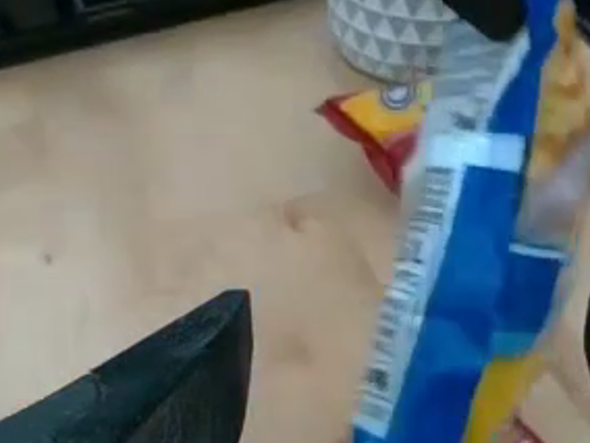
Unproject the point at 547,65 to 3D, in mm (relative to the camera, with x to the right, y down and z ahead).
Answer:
(52, -32, 133)

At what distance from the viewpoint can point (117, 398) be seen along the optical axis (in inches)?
2.86

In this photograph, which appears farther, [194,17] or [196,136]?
[194,17]

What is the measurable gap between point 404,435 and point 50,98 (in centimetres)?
39.6

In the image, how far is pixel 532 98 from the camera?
0.13 metres

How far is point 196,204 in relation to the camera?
0.39 meters

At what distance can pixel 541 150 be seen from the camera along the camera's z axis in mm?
136

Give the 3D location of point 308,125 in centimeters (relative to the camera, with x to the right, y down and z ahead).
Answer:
(0.9, -6.1, 42.9)

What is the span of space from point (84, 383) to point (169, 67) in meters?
0.43

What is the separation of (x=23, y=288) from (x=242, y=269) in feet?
0.36

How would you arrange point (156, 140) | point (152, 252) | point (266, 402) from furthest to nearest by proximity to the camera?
point (156, 140) > point (152, 252) > point (266, 402)

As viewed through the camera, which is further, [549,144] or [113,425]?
[549,144]

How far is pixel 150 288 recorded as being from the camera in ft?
1.15

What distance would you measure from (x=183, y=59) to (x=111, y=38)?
2.40 inches

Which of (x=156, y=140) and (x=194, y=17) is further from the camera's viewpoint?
(x=194, y=17)

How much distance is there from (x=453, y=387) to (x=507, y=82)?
0.209ft

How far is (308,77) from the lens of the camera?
463 mm

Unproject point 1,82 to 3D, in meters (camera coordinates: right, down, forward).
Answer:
(-0.200, -0.095, 0.481)

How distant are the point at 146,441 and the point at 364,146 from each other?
1.019 feet

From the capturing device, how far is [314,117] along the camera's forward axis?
1.427 ft

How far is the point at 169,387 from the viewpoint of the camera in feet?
0.25

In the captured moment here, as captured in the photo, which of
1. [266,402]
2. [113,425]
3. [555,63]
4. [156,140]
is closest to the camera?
[113,425]

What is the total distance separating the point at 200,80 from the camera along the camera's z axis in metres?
0.47
